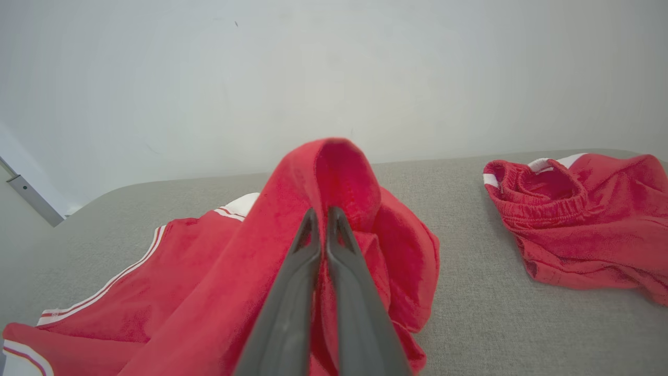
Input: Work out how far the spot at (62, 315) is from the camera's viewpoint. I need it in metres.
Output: The depth is 0.247 metres.
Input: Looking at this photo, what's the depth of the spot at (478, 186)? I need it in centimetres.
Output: About 30.8 centimetres from the camera.
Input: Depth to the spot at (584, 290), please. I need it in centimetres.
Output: That's 18.7 centimetres.
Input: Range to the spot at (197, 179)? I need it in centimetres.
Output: Estimated at 43.4 centimetres.
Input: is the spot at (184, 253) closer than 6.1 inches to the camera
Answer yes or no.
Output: No.
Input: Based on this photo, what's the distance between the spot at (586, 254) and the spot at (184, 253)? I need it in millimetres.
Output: roughly 380 millimetres
